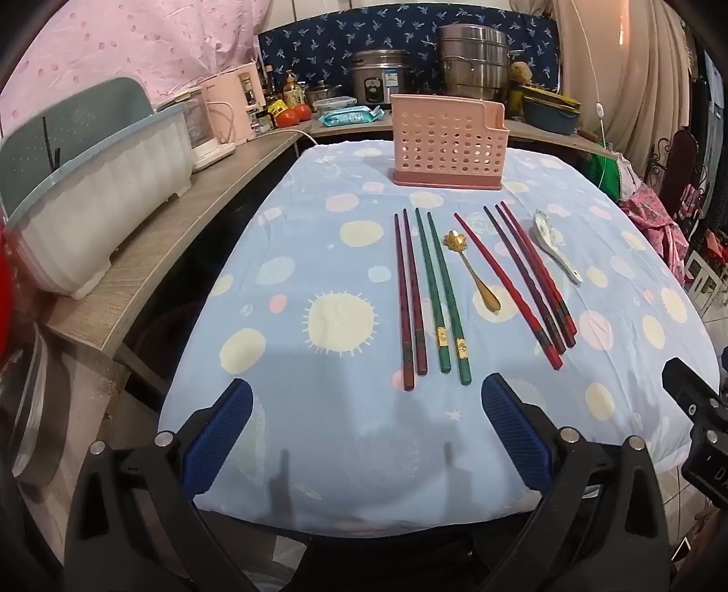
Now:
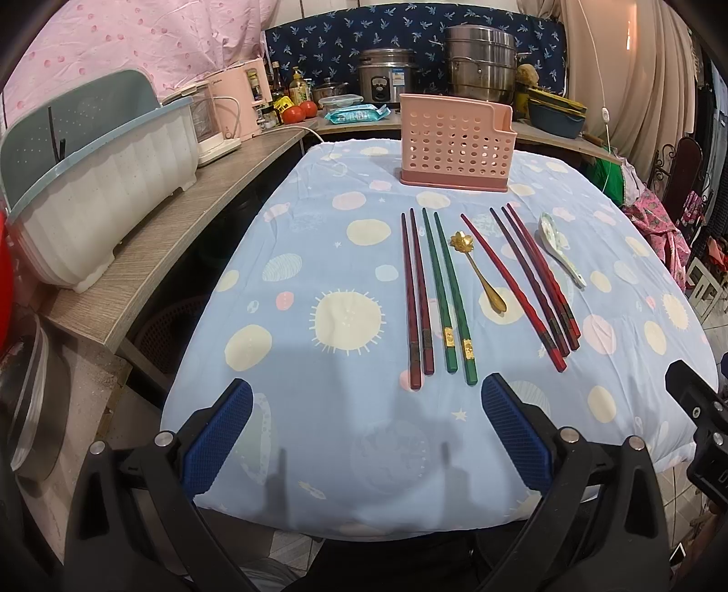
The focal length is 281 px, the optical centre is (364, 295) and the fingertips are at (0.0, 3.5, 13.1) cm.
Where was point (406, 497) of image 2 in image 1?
[408, 497]
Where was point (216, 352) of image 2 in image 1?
[211, 356]
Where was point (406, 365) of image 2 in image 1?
[399, 366]
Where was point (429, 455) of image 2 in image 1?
[423, 456]
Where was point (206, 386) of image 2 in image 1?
[202, 389]
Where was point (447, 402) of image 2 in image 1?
[441, 402]
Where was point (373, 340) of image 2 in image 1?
[366, 341]
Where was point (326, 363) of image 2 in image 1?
[320, 365]
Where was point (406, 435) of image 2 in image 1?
[399, 436]
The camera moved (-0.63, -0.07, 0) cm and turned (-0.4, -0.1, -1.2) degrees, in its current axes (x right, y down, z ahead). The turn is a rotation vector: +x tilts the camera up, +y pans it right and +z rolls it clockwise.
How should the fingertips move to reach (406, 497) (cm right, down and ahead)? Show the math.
In image 1: (408, 497)
Lens distortion: too large to triangulate
Estimated depth ≈ 14.4 cm
Right of the camera ≈ 2.6 cm
Down from the camera ≈ 12.9 cm
From the fingertips = (right, down, depth) − fingertips = (2.6, 12.9, 14.4) − (0.0, 3.5, 13.1) = (2.6, 9.4, 1.3) cm
Between the fingers? no
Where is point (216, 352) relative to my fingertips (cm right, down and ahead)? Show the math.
In image 1: (211, 356)
Lens distortion: too large to triangulate
Estimated depth ≈ 23.3 cm
Right of the camera ≈ -13.9 cm
Down from the camera ≈ 5.3 cm
From the fingertips = (right, down, depth) − fingertips = (-13.9, 5.3, 23.3) − (0.0, 3.5, 13.1) = (-13.9, 1.8, 10.2) cm
Between the fingers? no
